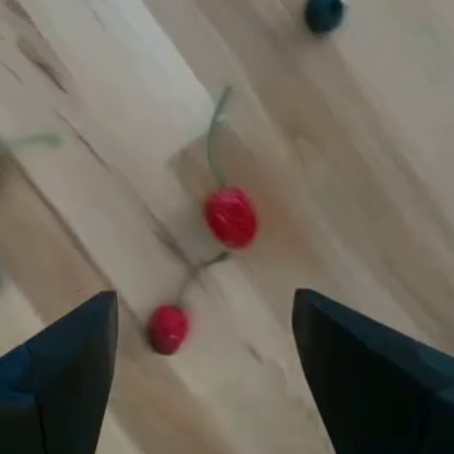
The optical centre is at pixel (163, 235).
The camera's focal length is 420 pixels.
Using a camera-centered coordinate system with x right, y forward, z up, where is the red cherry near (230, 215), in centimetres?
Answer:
[2.5, 17.4, 0.8]
